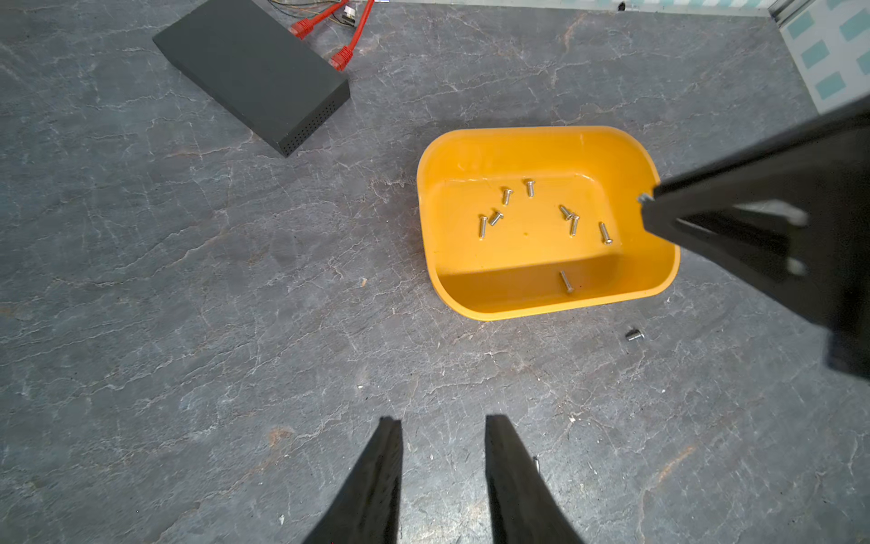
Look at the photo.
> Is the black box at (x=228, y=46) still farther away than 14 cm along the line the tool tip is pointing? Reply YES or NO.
YES
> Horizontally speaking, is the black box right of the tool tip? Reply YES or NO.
NO
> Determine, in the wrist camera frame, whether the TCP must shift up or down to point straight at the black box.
Up
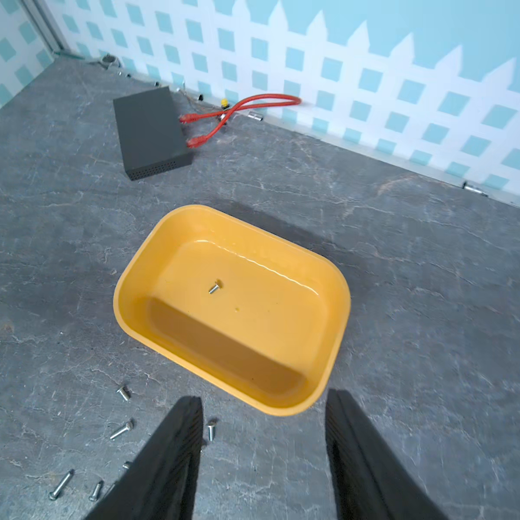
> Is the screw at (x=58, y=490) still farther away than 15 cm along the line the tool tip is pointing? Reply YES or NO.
NO
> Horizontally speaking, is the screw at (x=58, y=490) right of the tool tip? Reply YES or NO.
NO
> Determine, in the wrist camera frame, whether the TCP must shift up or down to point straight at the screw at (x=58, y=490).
Down
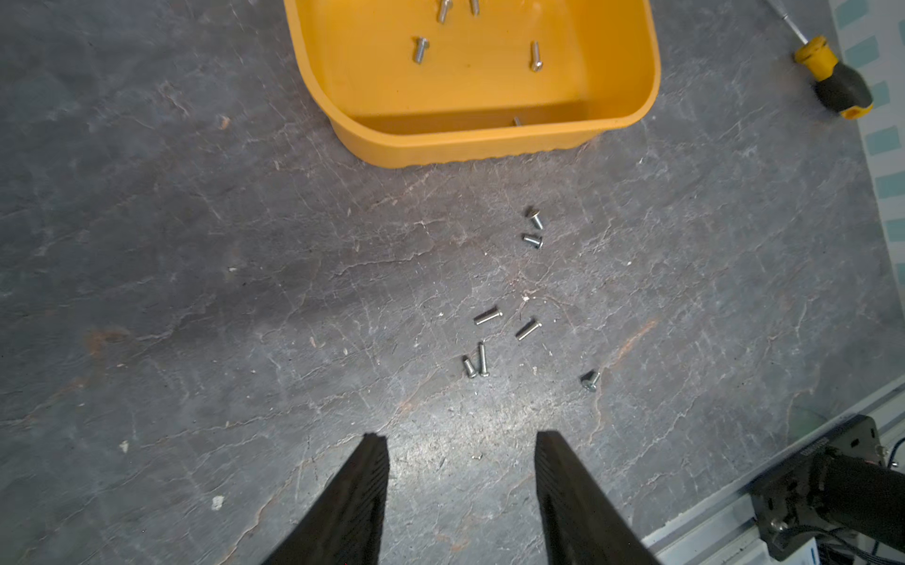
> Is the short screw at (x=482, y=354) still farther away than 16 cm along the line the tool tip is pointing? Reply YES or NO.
NO
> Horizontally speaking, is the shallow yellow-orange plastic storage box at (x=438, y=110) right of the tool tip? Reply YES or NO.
NO
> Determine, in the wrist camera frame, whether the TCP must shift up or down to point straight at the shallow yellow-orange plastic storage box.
Up
